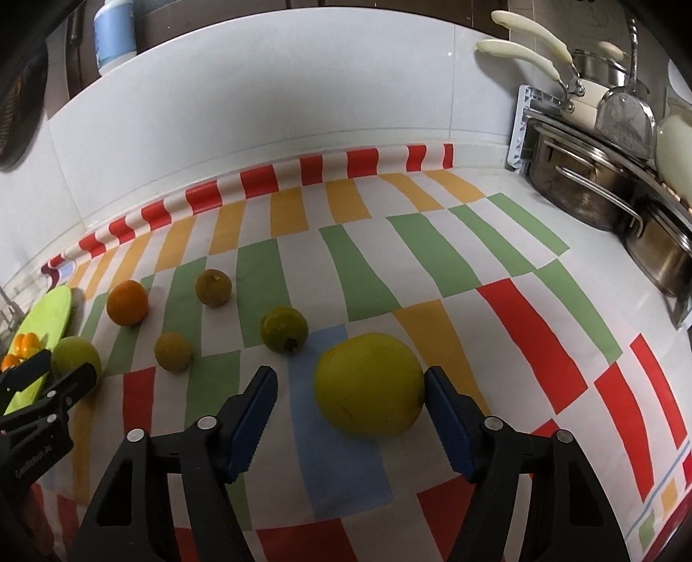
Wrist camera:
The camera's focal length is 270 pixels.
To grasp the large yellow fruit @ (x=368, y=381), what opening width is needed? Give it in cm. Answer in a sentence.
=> The real width of the large yellow fruit @ (x=368, y=381) is roughly 5 centimetres.
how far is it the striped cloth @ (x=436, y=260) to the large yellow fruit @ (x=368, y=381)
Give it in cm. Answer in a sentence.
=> The estimated distance from the large yellow fruit @ (x=368, y=381) to the striped cloth @ (x=436, y=260) is 14 centimetres.
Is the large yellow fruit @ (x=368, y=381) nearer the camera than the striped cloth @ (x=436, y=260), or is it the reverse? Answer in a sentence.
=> Comparing the large yellow fruit @ (x=368, y=381) with the striped cloth @ (x=436, y=260), the nearer to the camera is the large yellow fruit.
